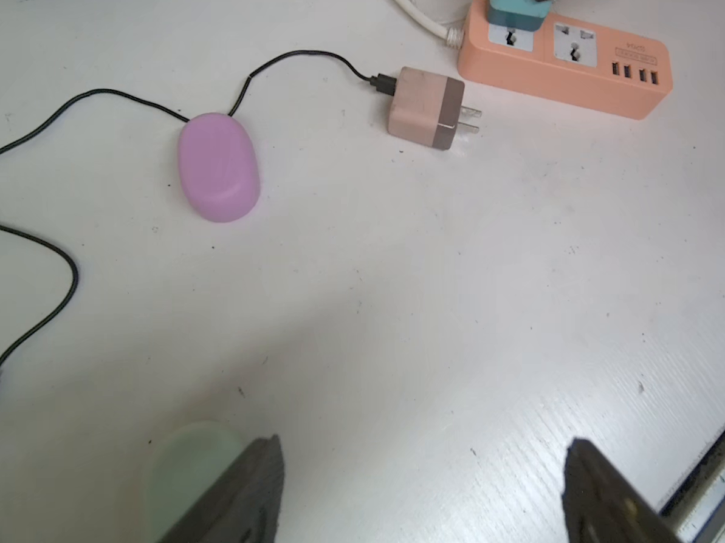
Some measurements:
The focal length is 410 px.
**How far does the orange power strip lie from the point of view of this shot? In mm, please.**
291

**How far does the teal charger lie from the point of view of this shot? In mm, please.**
280

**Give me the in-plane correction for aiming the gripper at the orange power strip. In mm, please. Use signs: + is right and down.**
+110, -57

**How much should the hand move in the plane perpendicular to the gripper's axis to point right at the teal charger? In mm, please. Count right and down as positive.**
+64, -87

